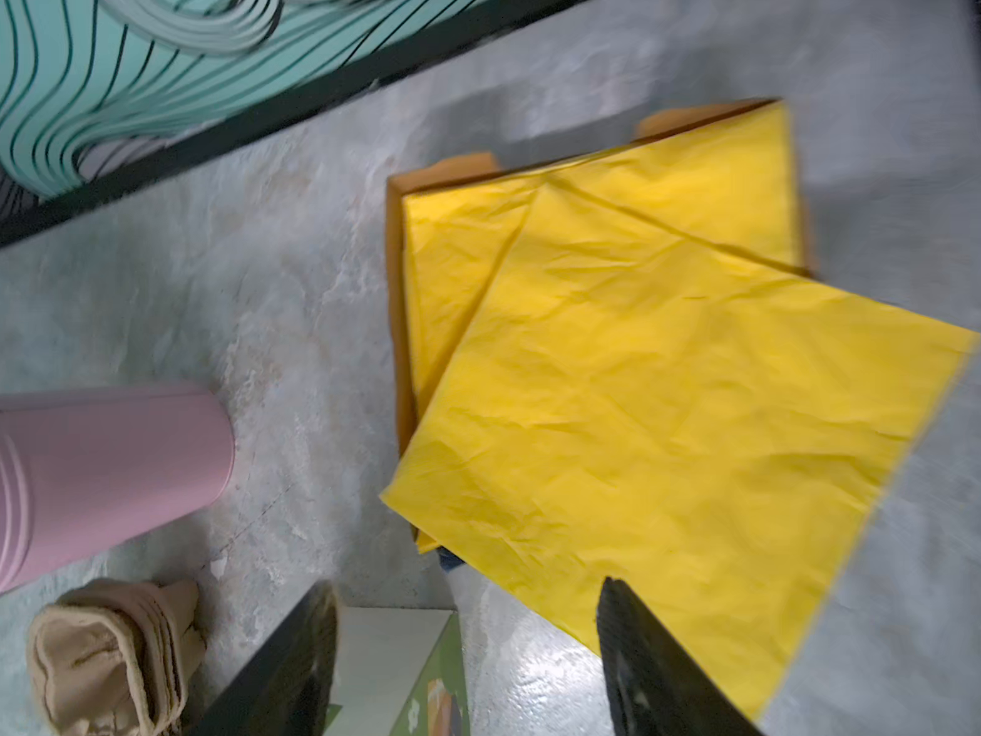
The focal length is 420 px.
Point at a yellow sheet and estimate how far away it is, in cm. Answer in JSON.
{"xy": [681, 407], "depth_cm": 22.5}
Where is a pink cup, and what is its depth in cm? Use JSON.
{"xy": [84, 467], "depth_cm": 24.0}
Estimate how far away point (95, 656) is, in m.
0.327
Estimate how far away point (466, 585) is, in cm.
30.2
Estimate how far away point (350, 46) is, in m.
0.323
